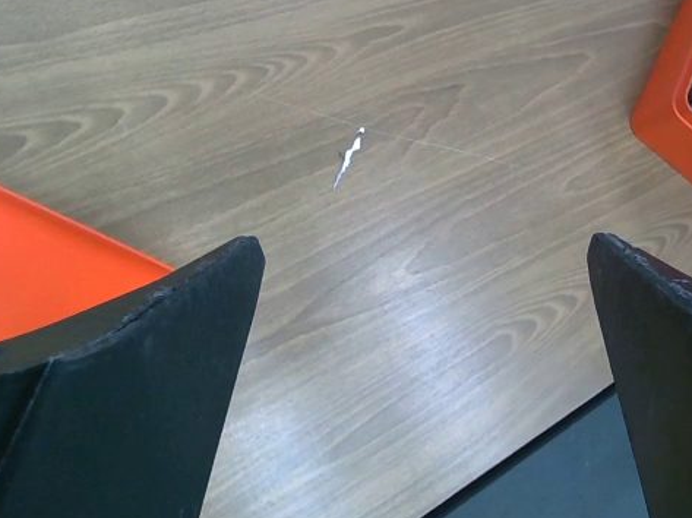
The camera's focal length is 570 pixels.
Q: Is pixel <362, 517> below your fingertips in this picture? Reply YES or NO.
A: YES
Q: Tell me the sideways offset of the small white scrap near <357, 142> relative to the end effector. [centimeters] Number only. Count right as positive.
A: -4.6
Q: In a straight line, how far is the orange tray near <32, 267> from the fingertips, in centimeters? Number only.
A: 25.6
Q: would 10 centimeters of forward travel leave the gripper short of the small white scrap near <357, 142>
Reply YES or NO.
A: YES
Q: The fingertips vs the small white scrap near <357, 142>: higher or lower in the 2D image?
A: lower
